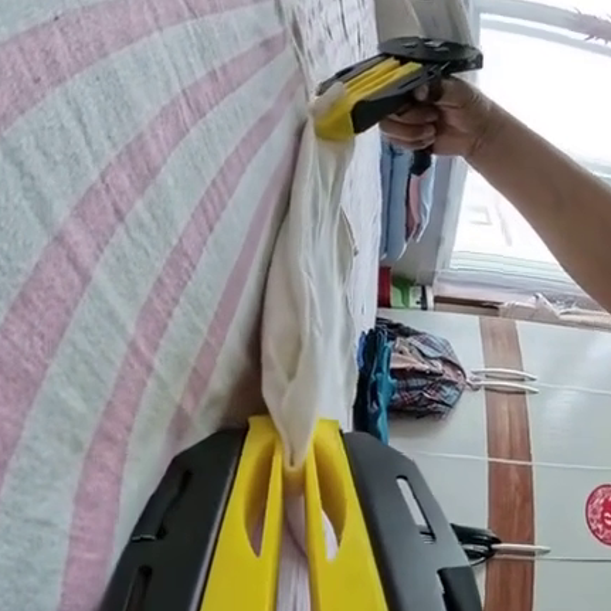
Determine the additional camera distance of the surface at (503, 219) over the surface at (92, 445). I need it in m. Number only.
2.07
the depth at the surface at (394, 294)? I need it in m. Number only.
2.10
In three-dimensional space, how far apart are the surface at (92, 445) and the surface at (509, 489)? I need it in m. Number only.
1.67
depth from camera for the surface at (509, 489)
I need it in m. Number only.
1.34
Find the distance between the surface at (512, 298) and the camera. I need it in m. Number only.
2.14
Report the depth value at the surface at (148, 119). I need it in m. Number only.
0.09
